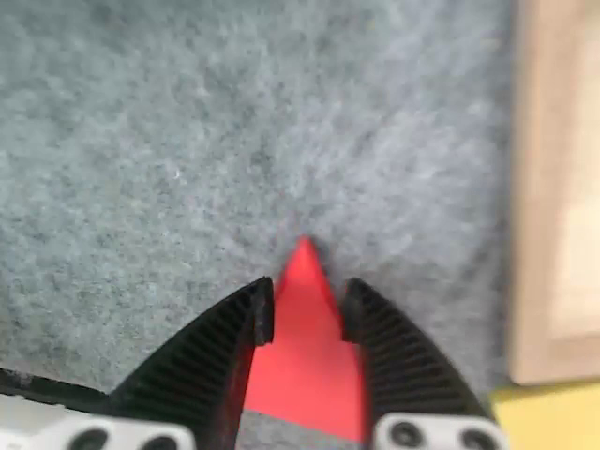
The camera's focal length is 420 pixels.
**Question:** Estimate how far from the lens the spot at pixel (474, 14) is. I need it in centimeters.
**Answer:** 9.2 centimeters.

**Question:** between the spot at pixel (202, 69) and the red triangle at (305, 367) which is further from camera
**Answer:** The red triangle at (305, 367).

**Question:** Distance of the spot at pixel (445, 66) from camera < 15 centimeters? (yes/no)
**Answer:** Yes.

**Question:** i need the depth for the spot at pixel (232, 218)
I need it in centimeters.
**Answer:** 12.1 centimeters.

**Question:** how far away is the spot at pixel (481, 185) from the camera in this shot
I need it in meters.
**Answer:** 0.112 meters.

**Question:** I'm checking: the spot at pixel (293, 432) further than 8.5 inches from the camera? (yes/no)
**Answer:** No.

